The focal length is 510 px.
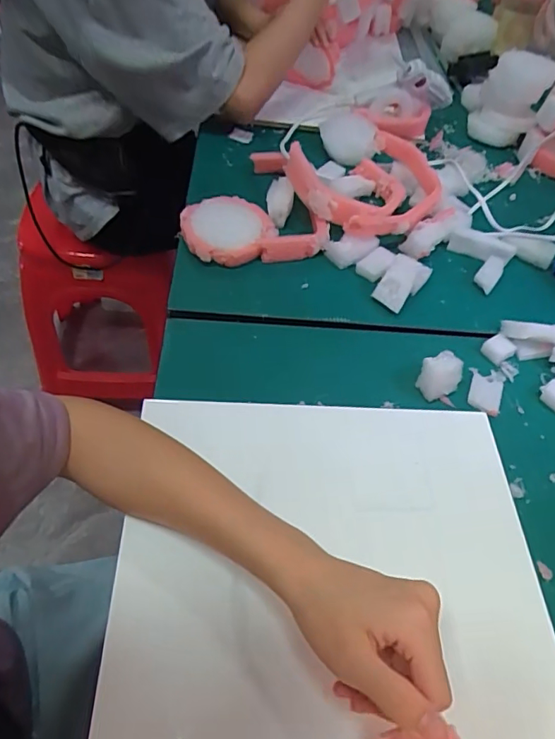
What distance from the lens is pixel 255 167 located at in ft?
2.102

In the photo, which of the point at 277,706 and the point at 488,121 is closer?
the point at 277,706

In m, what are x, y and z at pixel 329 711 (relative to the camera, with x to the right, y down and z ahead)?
(0.031, 0.205, 0.305)

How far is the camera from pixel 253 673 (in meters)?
0.314

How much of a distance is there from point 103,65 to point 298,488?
58.3cm

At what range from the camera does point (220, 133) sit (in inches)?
27.69

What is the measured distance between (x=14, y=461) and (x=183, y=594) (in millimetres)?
137

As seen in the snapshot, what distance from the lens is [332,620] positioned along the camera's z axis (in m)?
0.257

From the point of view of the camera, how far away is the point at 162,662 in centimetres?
31.4

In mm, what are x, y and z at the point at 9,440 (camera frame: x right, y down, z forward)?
(-162, 43, 307)

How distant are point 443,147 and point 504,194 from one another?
10.7cm

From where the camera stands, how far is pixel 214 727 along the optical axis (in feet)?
0.981

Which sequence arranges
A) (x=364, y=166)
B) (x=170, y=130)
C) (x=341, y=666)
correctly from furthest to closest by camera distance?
1. (x=170, y=130)
2. (x=364, y=166)
3. (x=341, y=666)

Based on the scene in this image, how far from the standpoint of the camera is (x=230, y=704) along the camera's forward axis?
0.306 meters

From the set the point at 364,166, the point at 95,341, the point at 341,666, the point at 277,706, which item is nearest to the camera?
the point at 341,666

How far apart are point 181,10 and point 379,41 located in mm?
502

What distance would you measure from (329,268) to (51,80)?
0.501 meters

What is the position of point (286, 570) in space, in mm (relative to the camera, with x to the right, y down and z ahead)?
(5, 112, 282)

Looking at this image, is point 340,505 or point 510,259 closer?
point 340,505

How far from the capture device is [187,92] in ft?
2.113

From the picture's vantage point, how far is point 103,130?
2.410ft

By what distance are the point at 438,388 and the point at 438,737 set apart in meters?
0.295

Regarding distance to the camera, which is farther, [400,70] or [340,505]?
[400,70]
